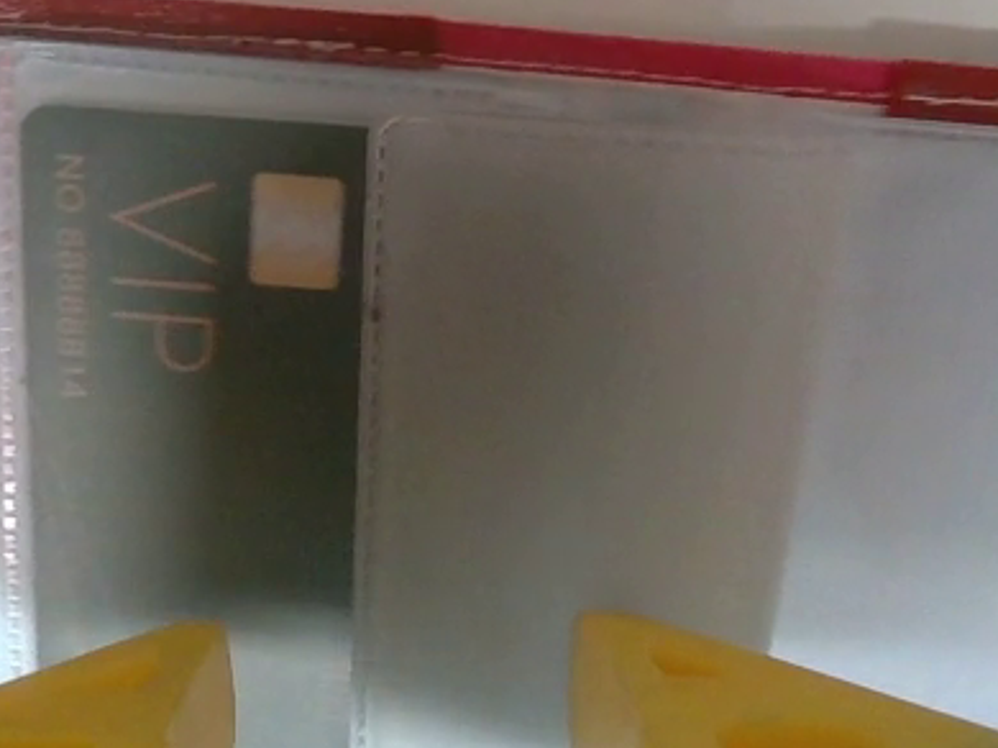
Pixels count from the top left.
Work out how much the end effector should move sideways and vertically to point at the grey credit card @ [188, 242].
[1] left: 0.8in, down: 1.3in [2] right: 0.8in, up: 1.3in [3] left: 0.8in, up: 1.3in [4] right: 0.8in, down: 1.3in
3
